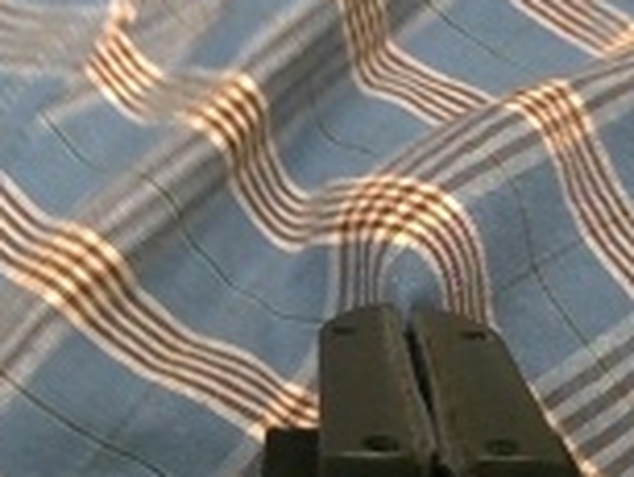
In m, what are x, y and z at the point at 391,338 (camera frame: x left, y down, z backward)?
(-0.008, 0.011, -0.095)

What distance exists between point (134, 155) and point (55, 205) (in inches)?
0.57

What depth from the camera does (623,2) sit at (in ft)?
0.572

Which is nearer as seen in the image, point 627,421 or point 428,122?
point 627,421

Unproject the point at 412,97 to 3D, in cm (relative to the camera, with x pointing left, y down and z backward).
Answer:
(-1.7, -2.4, -15.9)

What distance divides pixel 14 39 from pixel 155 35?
0.024 meters

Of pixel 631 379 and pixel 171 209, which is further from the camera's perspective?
pixel 171 209

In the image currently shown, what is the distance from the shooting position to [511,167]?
0.141 meters

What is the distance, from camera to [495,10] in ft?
0.567

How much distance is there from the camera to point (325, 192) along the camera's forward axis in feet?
0.475

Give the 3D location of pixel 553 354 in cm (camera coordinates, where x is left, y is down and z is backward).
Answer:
(-2.9, 1.5, -11.1)

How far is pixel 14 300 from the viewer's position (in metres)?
0.126

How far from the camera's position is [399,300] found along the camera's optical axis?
0.373 feet

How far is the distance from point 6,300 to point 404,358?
62 millimetres

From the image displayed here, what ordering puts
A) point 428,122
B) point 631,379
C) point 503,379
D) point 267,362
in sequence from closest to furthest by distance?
1. point 503,379
2. point 631,379
3. point 267,362
4. point 428,122

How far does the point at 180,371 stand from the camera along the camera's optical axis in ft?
0.416

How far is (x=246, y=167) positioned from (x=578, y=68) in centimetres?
6.2

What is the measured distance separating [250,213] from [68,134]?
0.032 metres

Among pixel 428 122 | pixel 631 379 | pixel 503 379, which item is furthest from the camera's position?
pixel 428 122

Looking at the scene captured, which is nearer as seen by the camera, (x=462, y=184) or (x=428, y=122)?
(x=462, y=184)

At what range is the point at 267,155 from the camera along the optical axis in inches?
5.74

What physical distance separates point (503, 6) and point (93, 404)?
10.7 centimetres

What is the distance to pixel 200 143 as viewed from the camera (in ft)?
0.460
